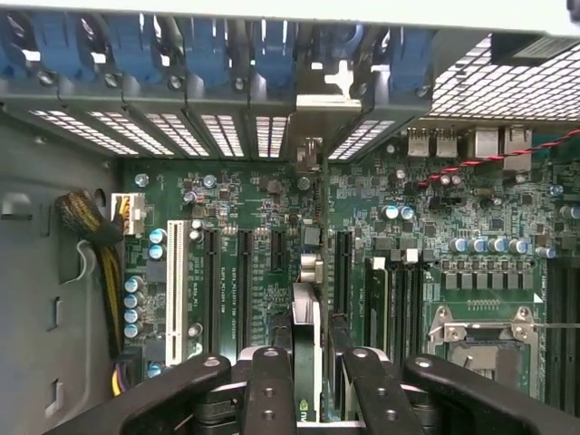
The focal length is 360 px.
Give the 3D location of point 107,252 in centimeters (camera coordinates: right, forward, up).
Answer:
(-10.0, 19.5, -1.7)

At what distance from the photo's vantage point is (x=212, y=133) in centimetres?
15.7

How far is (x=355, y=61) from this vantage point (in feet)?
0.386

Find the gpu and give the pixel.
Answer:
(307, 313)

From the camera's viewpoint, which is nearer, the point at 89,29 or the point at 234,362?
the point at 89,29

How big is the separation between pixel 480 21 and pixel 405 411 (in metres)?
0.088

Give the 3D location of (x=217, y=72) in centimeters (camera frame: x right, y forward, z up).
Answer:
(-2.2, 10.8, 4.6)

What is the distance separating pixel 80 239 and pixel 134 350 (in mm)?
78

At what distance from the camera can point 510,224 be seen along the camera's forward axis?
235 millimetres

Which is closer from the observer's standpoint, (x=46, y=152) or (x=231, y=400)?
(x=231, y=400)

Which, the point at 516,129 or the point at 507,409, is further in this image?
the point at 516,129

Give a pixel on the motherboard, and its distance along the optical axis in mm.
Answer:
[227,199], 223 mm

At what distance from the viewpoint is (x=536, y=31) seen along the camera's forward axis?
81 millimetres

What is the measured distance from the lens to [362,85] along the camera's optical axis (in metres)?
0.119

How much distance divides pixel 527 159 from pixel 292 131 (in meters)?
0.149

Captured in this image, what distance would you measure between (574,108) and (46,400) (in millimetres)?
285

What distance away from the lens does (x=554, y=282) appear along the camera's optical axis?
0.761ft

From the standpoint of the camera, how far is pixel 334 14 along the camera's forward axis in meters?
0.076

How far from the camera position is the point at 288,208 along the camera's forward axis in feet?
0.741
